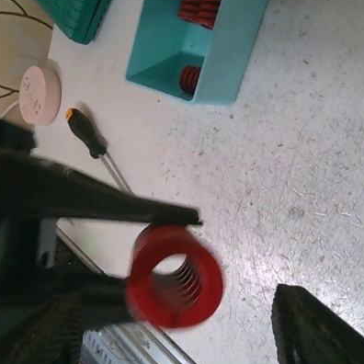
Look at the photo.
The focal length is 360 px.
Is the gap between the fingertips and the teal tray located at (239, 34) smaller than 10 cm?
No
